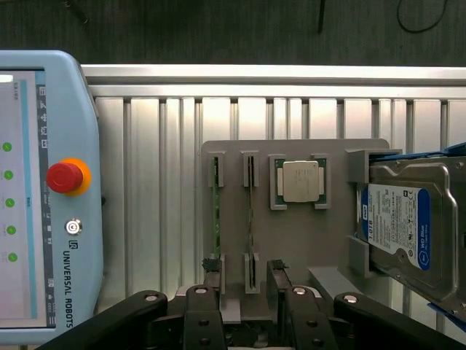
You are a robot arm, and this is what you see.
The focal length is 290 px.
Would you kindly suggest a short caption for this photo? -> Computer parts in a robot workcell
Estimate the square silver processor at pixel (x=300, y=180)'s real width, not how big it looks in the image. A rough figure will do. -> The true width of the square silver processor at pixel (x=300, y=180) is 0.04 metres.
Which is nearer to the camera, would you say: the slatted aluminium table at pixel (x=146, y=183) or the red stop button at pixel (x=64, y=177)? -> Between the red stop button at pixel (x=64, y=177) and the slatted aluminium table at pixel (x=146, y=183), the nearer to the camera turns out to be the red stop button.
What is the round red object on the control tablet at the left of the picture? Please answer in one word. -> Button
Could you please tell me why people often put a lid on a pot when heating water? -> A lid keeps the heat in, so the water boils sooner.
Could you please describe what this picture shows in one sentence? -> A black gripper is above a grey fixture holding a processor, upright circuit boards and a hard drive on a slatted metal table, with a robot control tablet on the left.
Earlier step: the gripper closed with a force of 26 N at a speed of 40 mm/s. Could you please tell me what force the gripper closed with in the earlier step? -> 26 N
